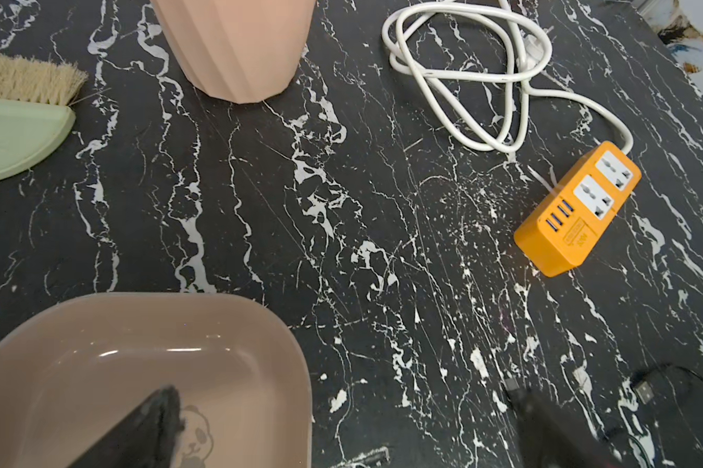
How far do the fingertips need to slide left or right to match up with the adapter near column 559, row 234? Tell me briefly. Answer: Probably 7.1 inches to the right.
Teleop check — nudging the hand 19 inches forward, would it still be short of the adapter? (Y/N) Answer: N
